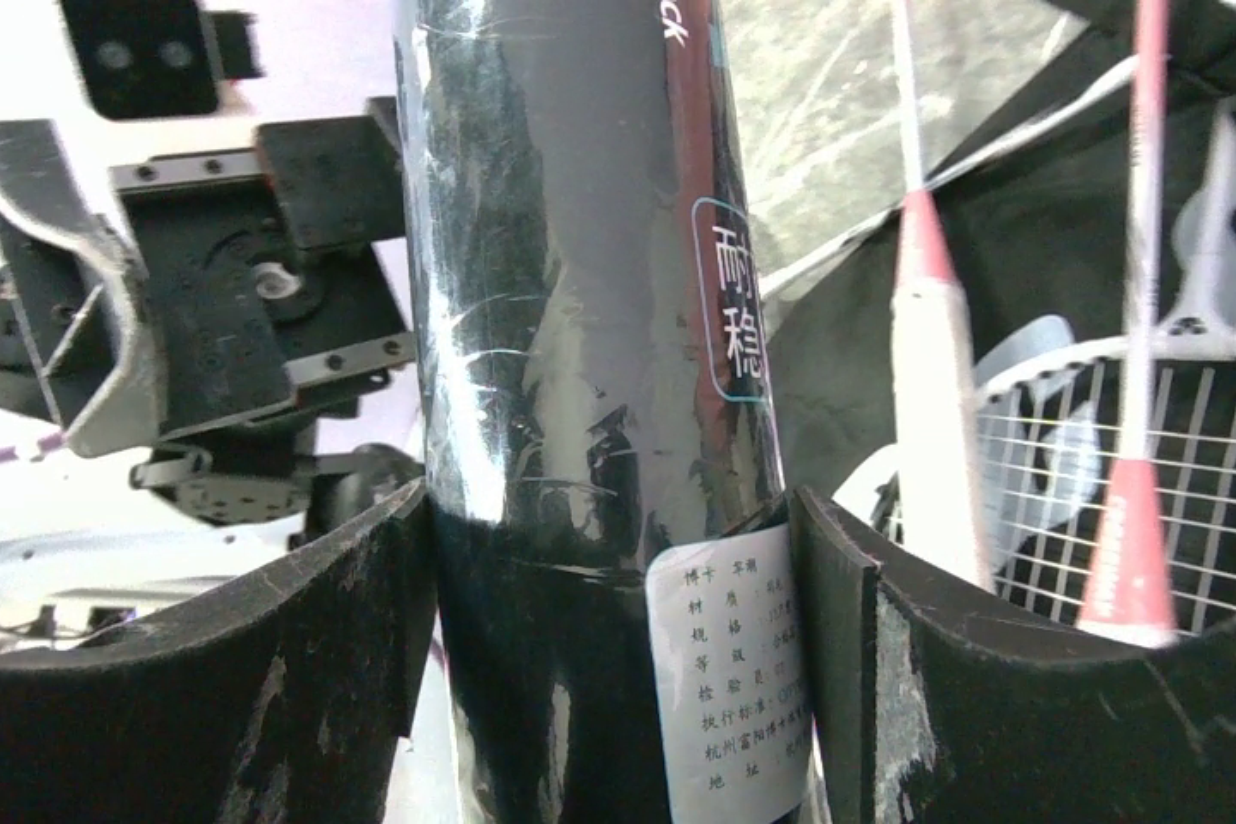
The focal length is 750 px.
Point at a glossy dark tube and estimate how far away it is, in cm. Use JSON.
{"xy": [598, 455], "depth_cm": 11.1}
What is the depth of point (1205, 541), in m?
0.204
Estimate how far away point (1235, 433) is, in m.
0.203
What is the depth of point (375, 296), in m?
0.273
